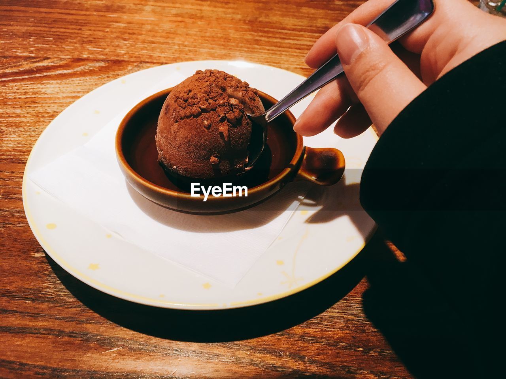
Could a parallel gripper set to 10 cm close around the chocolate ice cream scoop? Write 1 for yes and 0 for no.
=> 1
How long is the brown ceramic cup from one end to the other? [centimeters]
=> 13.4 cm, roughly.
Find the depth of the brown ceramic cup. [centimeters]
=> I'd estimate 28.0 cm.
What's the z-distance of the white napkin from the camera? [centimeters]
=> Somewhere near 25.3 cm.
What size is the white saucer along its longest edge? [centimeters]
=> 18.5 cm end to end.
